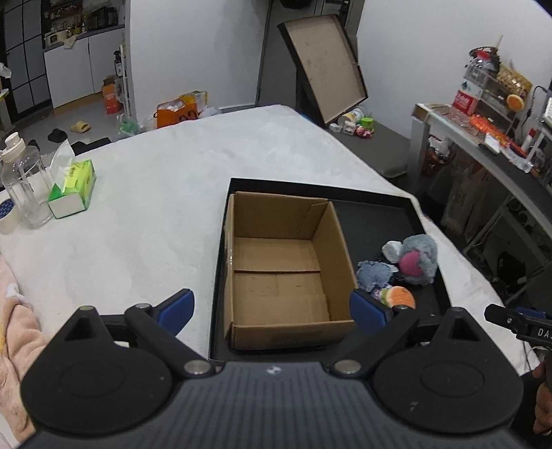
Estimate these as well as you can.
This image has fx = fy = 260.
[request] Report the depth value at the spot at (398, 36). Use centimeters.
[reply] 75.6 cm.
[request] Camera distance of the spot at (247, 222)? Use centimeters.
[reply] 39.7 cm.
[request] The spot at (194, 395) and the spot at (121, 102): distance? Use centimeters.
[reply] 217.5 cm.
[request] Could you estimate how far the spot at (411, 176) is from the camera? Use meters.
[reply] 0.762 m.
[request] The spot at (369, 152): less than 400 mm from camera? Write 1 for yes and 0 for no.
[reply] 0
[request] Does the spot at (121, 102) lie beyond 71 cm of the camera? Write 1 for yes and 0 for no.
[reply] 1
